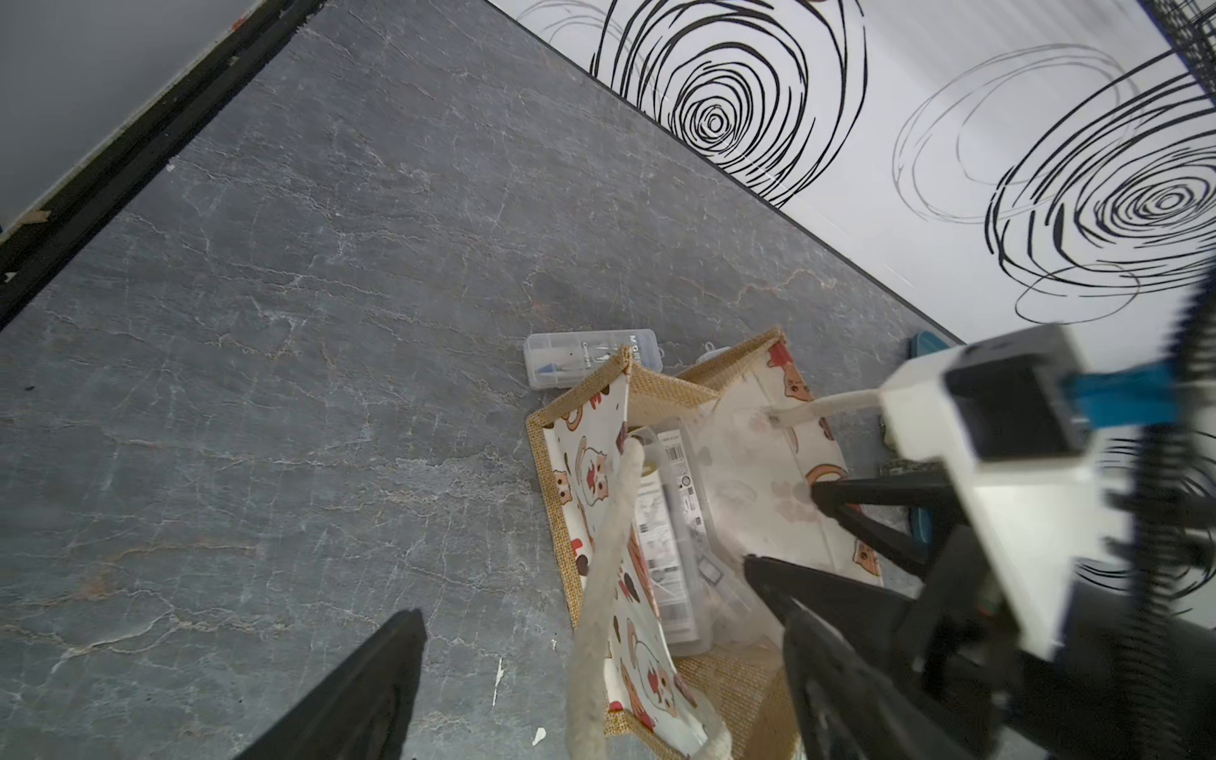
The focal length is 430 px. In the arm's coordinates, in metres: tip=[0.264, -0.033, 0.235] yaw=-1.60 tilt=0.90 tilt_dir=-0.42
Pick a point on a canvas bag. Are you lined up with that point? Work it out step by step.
Canvas bag: pixel (766, 463)
Spot straight below the gripper: (460, 571)
Gap right in the image ≈ 0.194 m
Gap up in the image ≈ 0.067 m
Image right, in the arm's axes = (cos(yaw), sin(yaw)) = (cos(-1.60), sin(-1.60)) = (-0.029, -1.000)
Image up, in the arm's axes = (-sin(yaw), cos(yaw)) = (1.000, -0.029)
Move = gap right × image right + gap up × image up = 0.194 × (-0.029, -1.000) + 0.067 × (1.000, -0.029) = (0.061, -0.196) m
Target = tip + move = (0.264, -0.033) + (0.061, -0.196) = (0.325, -0.229) m
Length of the move = √(0.061² + (-0.196)²) = 0.205 m
Lined up (within 0.02 m)? 0.205 ≥ 0.02, so no
